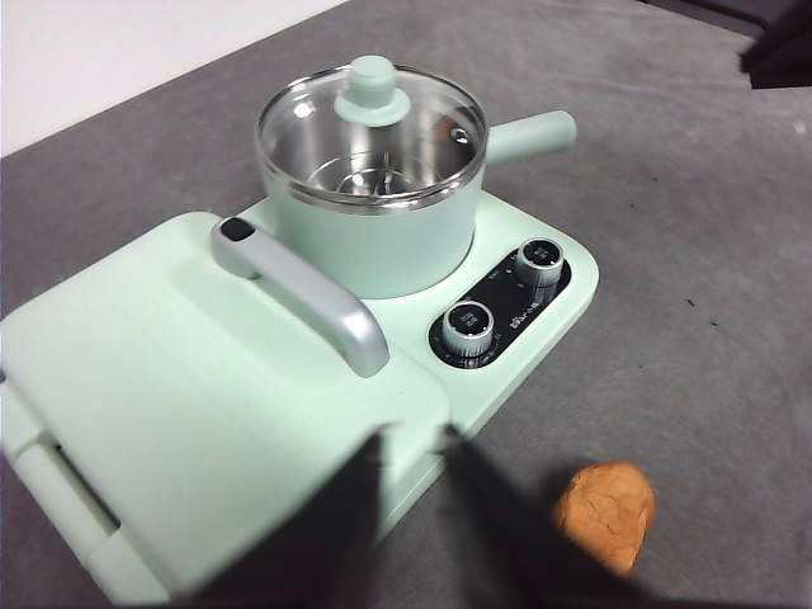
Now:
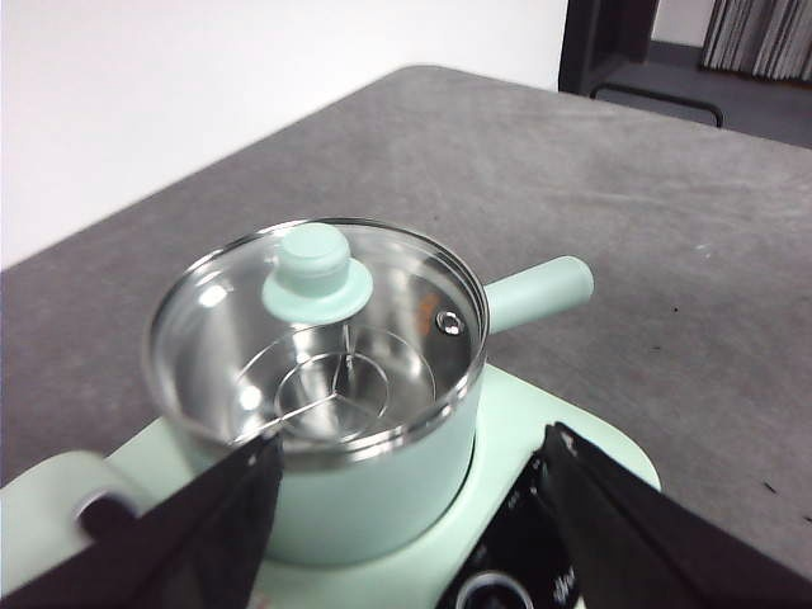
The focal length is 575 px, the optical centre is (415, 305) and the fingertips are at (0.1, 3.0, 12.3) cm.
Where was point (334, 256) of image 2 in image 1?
[386, 77]
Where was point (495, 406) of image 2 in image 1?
[490, 220]
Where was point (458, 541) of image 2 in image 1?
[452, 293]
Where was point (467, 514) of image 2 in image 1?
[461, 280]
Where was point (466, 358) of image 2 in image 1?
[468, 159]
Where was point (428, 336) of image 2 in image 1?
[442, 157]
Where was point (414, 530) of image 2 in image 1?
[424, 284]
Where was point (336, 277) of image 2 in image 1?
[386, 94]
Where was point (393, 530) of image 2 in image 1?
[409, 277]
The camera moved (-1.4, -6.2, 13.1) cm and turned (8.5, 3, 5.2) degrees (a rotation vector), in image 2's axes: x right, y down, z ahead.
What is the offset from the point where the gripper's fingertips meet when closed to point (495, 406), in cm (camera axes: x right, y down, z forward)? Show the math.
Match in image 1: (490, 220)
Lens distortion: small
Corrected for the turn = (490, 220) rotated by (-8.5, -3, -5.2) degrees = (455, 301)
Shift in y = 301 - 406 = -105 px
Pixels from centre = 301 - 305 = -4 px
Depth = (focal length × move down - pixels from centre × move ahead) / shift = (575 × (-6.2) - (-4) × 13.1) / (-105) = (-3565 - (-52.4)) / (-105) = -3512.6 / (-105) = 33.5 cm
Right of the camera = (x - centre x) × depth / focal length = (495 - 415) × 33.5 / 575 = 4.7 cm
Down from the camera = (y - centre y) × depth / focal length = (406 - 305) × 33.5 / 575 = 5.9 cm
Offset = (right, down, depth) - fingertips = (4.7, 5.9, 33.5) - (0.1, 3.0, 12.3) = (4.6, 2.9, 21.2) cm
Would the fingertips close on that exact spot? no
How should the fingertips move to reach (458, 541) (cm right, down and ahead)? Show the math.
Match in image 1: (452, 293)
Lens distortion: small
Corrected for the turn = (452, 293) rotated by (-8.5, -3, -5.2) degrees = (425, 377)
Shift in y = 377 - 541 = -164 px
Pixels from centre = 377 - 305 = 72 px
Depth = (focal length × move down - pixels from centre × move ahead) / shift = (575 × (-6.2) - 72 × 13.1) / (-164) = (-3565 - 943.2) / (-164) = -4508.2 / (-164) = 27.5 cm
Right of the camera = (x - centre x) × depth / focal length = (458 - 415) × 27.5 / 575 = 2.1 cm
Down from the camera = (y - centre y) × depth / focal length = (541 - 305) × 27.5 / 575 = 11.3 cm
Offset = (right, down, depth) - fingertips = (2.1, 11.3, 27.5) - (0.1, 3.0, 12.3) = (2.0, 8.3, 15.2) cm
Would the fingertips close on that exact spot? no
